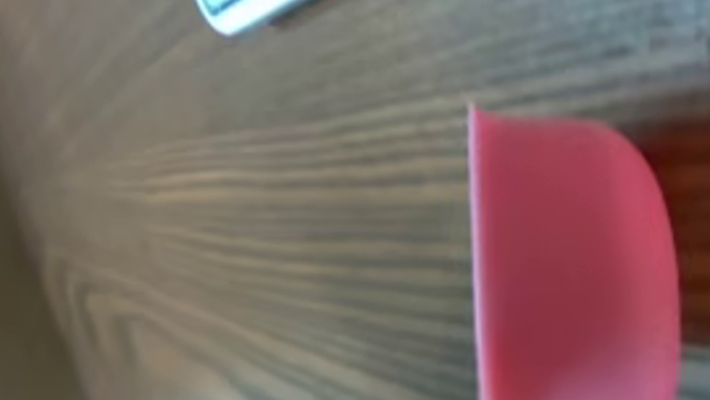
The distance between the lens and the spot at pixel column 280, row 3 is 250 millimetres.
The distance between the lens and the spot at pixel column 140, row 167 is 479 millimetres.
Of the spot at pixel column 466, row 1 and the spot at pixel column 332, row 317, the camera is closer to the spot at pixel column 466, row 1.
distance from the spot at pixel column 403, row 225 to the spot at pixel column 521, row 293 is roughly 132 millimetres
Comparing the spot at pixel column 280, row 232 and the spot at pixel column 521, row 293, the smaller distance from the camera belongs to the spot at pixel column 521, row 293.
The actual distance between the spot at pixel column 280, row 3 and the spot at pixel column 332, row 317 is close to 124 millimetres.
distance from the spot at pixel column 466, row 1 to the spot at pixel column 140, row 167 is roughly 310 millimetres
